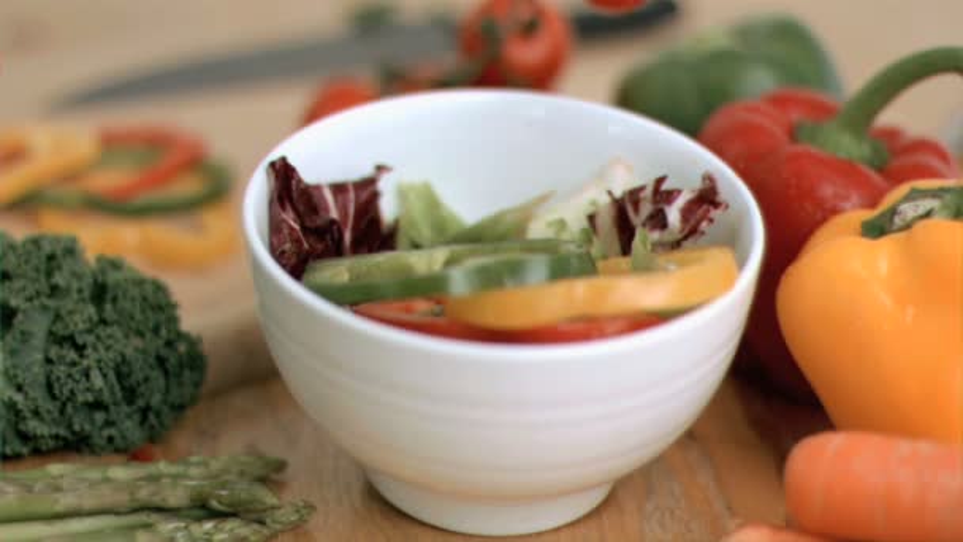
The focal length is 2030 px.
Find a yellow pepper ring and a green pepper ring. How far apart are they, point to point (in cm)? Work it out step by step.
Yellow pepper ring: pixel (604, 292), depth: about 50.0 cm
Green pepper ring: pixel (138, 203), depth: about 79.8 cm
Offset across the image: about 16.8 cm
Depth offset = 79.8 - 50.0 = 29.8 cm
Distance = sqrt(offset across the image^2 + depth offset^2) = sqrt(16.8^2 + 29.8^2) = 34.2 cm
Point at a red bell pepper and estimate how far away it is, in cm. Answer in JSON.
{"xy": [819, 175], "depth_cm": 60.1}
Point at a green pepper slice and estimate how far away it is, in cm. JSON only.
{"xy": [447, 271], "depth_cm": 50.3}
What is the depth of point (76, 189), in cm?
80.4
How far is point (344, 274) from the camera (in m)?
0.533
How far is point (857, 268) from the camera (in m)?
0.547
